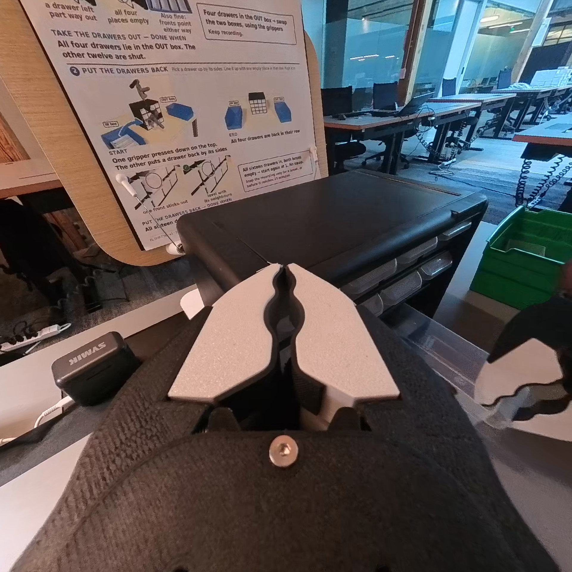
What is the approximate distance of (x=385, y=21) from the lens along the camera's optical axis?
4219 mm

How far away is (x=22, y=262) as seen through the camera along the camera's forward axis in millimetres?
1439

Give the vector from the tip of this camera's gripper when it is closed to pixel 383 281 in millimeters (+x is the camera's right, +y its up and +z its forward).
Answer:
(90, -5, 77)

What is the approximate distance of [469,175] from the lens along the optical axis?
3.176 meters

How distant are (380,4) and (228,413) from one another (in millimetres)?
6492

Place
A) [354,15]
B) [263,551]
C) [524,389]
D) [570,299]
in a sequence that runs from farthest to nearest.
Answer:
[354,15]
[524,389]
[570,299]
[263,551]

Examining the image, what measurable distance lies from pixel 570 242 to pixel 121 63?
2.416 ft

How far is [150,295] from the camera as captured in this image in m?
1.633

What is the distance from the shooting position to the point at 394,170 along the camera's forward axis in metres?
3.187

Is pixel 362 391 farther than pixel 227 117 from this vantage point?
No

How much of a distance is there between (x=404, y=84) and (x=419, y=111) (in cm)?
185.2

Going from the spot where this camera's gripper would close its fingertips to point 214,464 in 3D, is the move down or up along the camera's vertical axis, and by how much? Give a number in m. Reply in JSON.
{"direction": "down", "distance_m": 0.045}

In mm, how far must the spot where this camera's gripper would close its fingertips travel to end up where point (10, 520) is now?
356

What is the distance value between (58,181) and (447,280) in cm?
150.5

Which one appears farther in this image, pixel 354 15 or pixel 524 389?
pixel 354 15

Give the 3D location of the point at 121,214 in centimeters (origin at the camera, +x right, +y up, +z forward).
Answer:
(-17.8, 7.8, 26.1)

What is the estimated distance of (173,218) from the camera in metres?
0.286

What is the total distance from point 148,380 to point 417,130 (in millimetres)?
4124

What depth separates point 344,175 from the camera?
29.7cm

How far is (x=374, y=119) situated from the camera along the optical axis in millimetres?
2196

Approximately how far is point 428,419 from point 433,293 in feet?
0.964

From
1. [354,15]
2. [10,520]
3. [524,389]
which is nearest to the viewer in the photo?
[524,389]

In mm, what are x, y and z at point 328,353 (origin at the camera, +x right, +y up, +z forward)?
(13, -21, 76)

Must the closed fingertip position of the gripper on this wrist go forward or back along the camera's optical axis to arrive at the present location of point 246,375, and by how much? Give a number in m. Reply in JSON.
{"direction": "back", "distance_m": 0.075}

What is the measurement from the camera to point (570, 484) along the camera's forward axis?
22.7 centimetres

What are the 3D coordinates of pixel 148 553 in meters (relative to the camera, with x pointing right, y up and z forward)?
(-0.022, -0.042, 0.038)

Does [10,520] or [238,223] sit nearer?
[238,223]
